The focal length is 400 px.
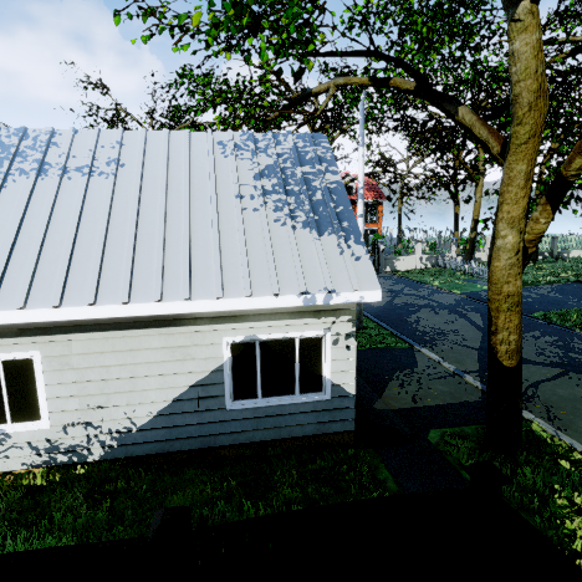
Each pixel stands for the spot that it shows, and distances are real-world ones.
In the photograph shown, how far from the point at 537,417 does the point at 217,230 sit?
28.0 feet

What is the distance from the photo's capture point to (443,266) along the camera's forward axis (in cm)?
3289

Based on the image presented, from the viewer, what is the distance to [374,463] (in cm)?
756

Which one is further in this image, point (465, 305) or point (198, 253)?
point (465, 305)

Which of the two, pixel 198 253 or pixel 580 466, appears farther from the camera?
pixel 580 466

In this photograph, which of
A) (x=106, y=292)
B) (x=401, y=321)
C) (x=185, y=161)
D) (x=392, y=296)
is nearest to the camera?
(x=106, y=292)

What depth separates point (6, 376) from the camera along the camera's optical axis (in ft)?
21.6

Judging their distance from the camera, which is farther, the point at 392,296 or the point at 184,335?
the point at 392,296

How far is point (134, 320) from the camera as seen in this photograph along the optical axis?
6.78m

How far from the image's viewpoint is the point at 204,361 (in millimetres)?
7161

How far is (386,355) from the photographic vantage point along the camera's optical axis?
44.0 feet

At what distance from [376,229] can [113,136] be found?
133 ft

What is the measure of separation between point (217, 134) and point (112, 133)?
2.30m

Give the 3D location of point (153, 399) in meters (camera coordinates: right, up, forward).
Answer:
(-2.46, -1.94, 7.10)

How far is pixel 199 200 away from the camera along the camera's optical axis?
25.8ft

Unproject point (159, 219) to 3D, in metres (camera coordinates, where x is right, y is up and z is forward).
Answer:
(-2.44, 1.33, 7.35)

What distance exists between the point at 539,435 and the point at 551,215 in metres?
4.69

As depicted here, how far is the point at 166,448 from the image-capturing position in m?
7.31

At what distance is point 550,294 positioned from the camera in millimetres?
22490

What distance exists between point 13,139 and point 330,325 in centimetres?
765

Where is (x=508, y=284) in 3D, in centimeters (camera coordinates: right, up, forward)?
(372, 12, 687)

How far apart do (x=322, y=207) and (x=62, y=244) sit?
4877mm

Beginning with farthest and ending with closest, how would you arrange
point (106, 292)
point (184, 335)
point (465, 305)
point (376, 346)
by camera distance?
point (465, 305) > point (376, 346) > point (184, 335) > point (106, 292)
